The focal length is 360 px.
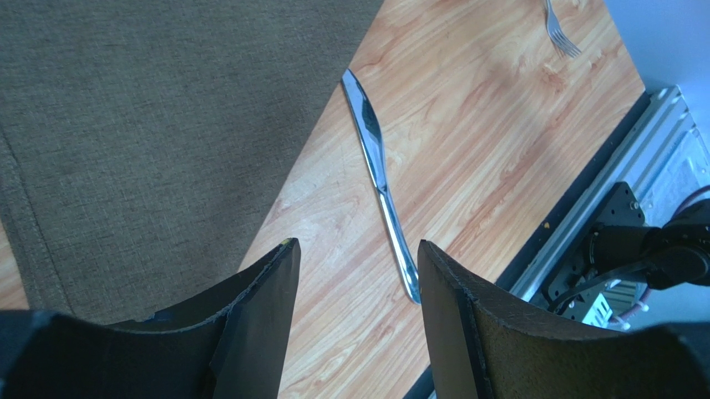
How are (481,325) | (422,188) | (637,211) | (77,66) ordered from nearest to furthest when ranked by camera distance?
(481,325)
(77,66)
(422,188)
(637,211)

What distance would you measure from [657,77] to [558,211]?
32.1cm

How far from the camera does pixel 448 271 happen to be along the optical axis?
106mm

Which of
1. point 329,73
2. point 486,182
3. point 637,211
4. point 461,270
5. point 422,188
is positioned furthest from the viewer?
point 637,211

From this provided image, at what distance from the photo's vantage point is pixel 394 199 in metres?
0.33

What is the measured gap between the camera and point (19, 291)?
0.717 feet

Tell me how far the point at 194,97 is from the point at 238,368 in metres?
0.23

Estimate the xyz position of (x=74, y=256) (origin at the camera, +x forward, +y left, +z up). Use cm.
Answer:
(22.7, 18.2, -3.4)

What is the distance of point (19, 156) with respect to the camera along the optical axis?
217mm

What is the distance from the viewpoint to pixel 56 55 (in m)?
0.23

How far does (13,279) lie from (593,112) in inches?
22.97

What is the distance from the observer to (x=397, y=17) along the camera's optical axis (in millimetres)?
336

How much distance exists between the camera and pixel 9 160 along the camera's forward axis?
0.707ft

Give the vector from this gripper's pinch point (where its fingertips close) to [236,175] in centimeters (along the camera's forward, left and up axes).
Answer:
(11.8, 9.1, 3.9)

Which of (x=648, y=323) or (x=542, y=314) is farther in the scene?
(x=648, y=323)

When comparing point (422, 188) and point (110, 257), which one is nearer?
point (110, 257)

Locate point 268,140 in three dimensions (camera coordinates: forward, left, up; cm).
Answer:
(27.8, 7.0, 4.8)

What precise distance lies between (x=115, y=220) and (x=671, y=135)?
69.3 centimetres

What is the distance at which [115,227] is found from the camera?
23.7 cm

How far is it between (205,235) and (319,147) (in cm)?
11.2

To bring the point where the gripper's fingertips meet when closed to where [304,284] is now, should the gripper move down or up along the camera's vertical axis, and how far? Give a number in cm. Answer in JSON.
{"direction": "down", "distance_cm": 4.7}

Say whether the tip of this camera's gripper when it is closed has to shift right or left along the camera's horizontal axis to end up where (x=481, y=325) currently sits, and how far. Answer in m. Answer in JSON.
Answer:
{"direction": "right", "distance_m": 0.025}

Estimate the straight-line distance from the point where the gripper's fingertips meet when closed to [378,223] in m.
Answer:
0.17

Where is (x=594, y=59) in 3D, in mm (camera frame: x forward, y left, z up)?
(458, -301, 185)

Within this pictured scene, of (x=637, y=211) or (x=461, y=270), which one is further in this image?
(x=637, y=211)

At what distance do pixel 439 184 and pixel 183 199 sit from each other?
0.23 meters

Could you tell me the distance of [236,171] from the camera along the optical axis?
26.8 centimetres
